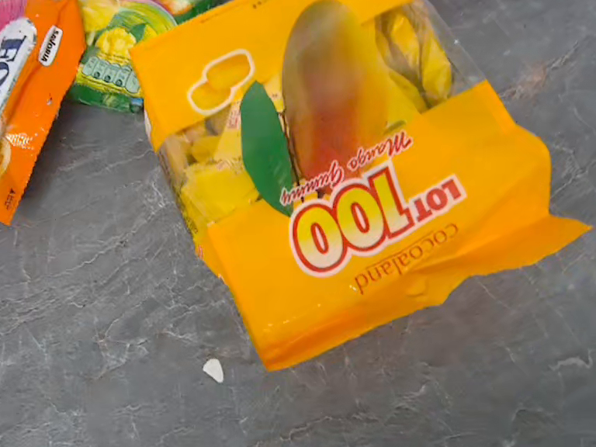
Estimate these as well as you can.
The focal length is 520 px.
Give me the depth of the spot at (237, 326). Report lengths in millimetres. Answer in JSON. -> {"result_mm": 260}
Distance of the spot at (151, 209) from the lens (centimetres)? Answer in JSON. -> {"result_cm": 29.9}
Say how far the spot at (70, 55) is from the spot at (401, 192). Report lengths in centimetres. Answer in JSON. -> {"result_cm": 22.1}
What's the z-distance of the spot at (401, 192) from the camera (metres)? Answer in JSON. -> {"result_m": 0.213}
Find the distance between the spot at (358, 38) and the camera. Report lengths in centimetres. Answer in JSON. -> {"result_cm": 24.2}
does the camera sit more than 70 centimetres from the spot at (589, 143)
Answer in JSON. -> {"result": false}
